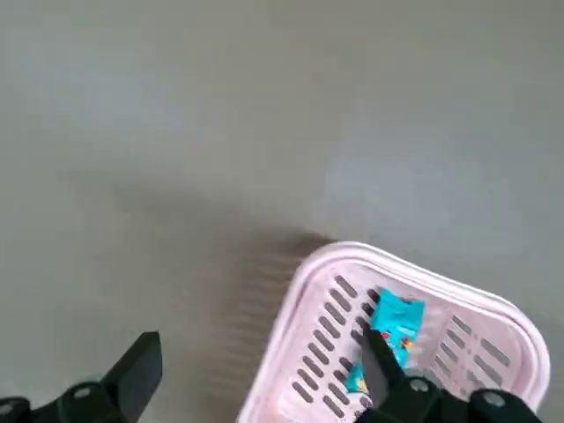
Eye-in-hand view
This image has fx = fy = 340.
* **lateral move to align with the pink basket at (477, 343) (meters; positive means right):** +0.191
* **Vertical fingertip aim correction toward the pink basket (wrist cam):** down
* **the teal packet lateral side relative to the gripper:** right
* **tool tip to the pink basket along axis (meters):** 0.156
